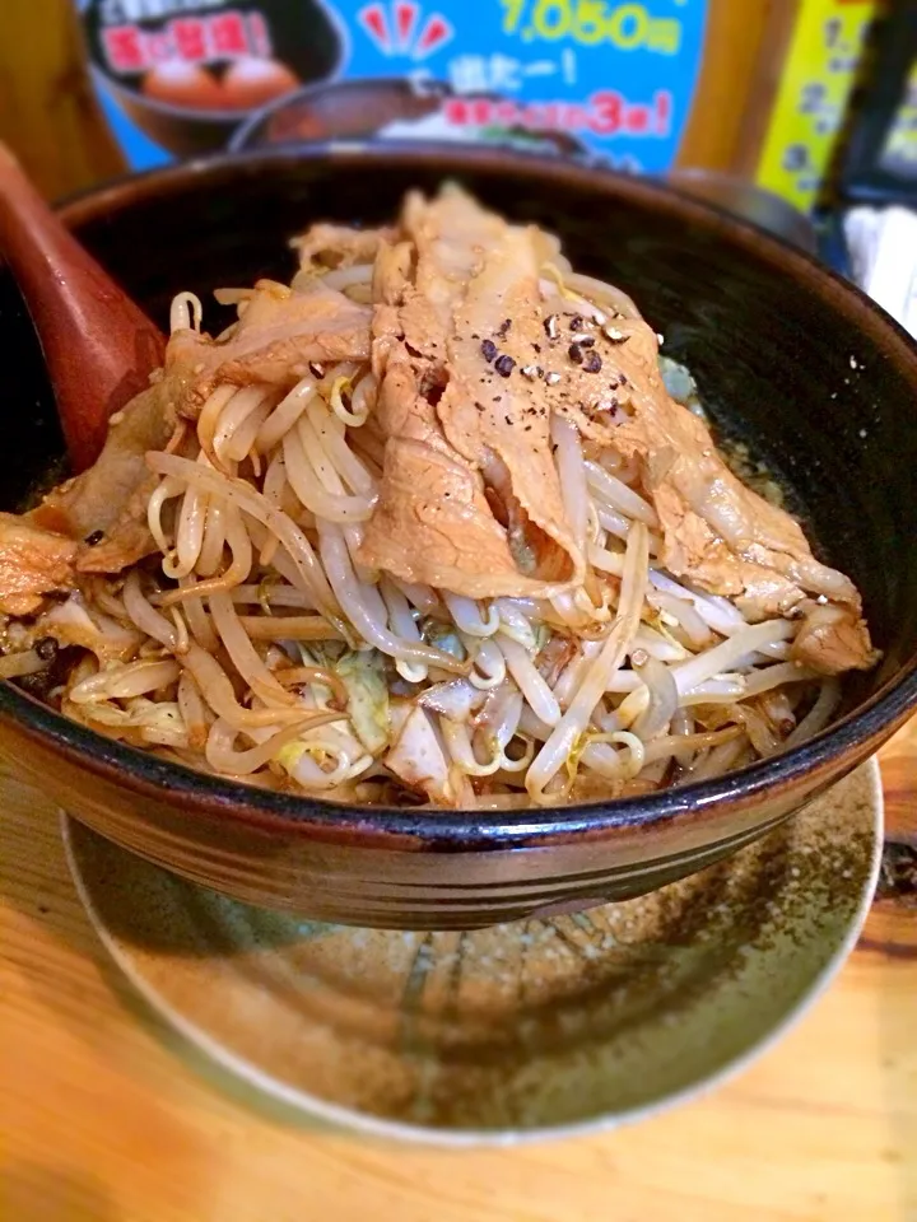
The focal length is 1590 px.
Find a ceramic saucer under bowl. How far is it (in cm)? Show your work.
Location: (503, 985)
Endpoints: (159, 1011), (841, 960)
Span in pixels = sqrt((841 - 159)**2 + (1011 - 960)**2) = 684 px
True span ~ 16.5 cm
Depth = focal length * true span / span in pixels = 1590 * 16.5 / 684 = 38.4 cm
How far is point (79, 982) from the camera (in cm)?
39.2
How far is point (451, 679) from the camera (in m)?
0.38
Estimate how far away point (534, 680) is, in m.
0.38
